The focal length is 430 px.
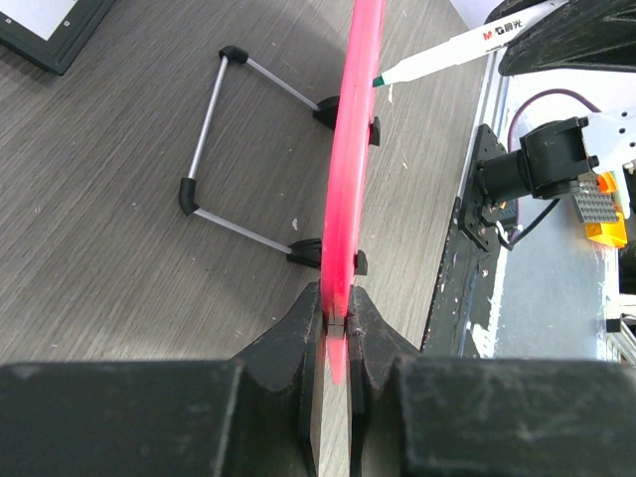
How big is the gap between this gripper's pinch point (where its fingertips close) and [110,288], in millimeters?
177

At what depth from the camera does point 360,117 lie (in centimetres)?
10.0

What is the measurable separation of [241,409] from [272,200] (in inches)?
12.76

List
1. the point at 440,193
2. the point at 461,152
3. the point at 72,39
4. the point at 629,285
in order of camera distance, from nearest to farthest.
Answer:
1. the point at 72,39
2. the point at 440,193
3. the point at 461,152
4. the point at 629,285

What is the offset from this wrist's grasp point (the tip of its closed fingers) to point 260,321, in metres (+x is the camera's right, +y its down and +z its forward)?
(-0.048, 0.044, 0.180)

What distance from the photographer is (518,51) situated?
0.156 metres

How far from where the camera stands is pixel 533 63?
0.159 m

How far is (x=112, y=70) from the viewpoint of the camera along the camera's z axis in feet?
0.967

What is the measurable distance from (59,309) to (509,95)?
73.8 cm

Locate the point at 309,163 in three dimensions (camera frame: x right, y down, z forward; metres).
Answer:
(-0.007, -0.069, 0.395)

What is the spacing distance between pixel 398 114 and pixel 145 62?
0.293m

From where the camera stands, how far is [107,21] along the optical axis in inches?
11.80

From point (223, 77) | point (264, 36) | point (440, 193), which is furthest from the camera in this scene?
point (440, 193)

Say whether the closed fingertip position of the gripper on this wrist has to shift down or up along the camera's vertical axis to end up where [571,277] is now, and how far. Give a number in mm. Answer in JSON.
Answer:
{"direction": "down", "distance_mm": 53}

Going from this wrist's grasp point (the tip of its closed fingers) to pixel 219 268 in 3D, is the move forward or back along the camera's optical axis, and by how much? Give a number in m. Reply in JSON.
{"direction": "forward", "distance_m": 0.167}

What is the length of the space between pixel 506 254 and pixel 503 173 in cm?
12.6

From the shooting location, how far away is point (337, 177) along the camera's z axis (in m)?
0.100

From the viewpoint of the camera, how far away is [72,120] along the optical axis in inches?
10.72

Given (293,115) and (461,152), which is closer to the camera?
(293,115)

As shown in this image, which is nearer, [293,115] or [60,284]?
[60,284]

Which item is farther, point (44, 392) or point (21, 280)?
point (21, 280)

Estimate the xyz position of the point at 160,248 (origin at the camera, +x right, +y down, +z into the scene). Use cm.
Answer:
(-10.5, 0.7, 29.2)

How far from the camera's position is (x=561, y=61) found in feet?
0.543

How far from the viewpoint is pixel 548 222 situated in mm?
739

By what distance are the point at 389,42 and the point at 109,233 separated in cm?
41.0

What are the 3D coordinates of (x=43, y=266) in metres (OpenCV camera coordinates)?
(-0.154, 0.016, 0.247)

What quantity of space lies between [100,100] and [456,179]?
427 mm
